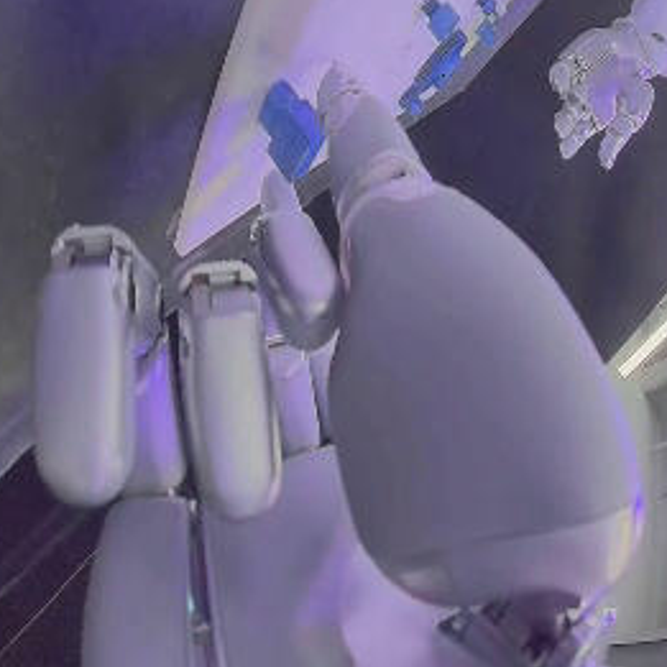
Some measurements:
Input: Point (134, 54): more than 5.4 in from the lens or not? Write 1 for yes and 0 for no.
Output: 0
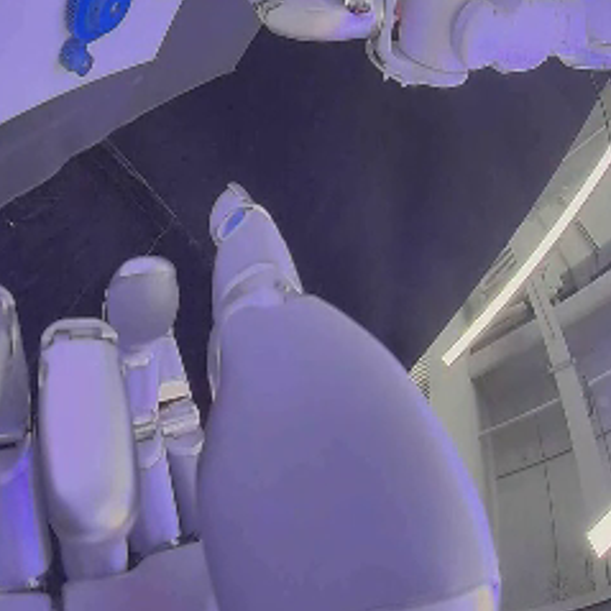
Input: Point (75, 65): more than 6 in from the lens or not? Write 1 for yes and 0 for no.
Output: 1
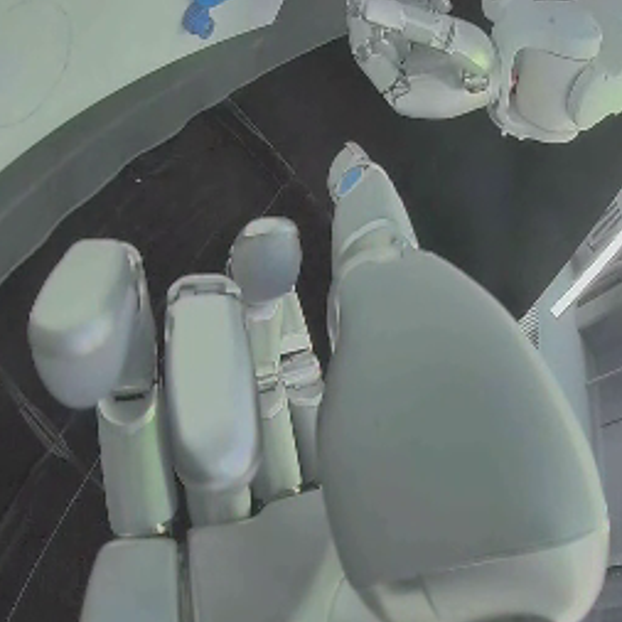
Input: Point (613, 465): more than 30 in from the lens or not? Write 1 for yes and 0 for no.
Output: 1
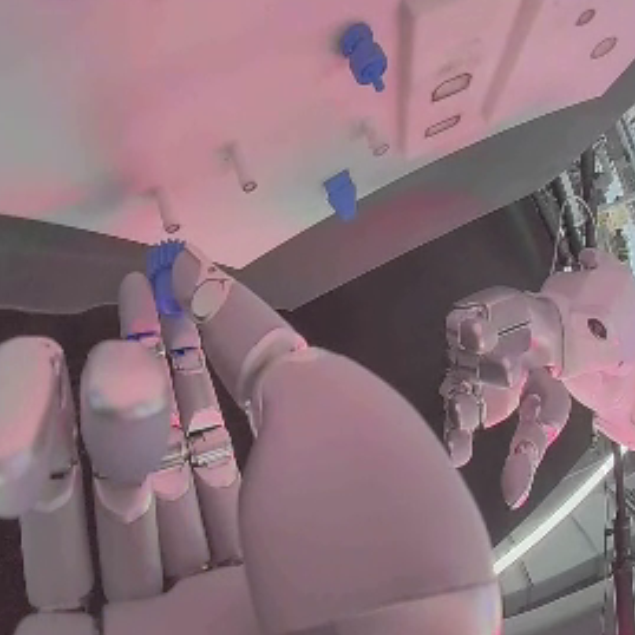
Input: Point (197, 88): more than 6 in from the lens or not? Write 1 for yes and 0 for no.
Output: 0
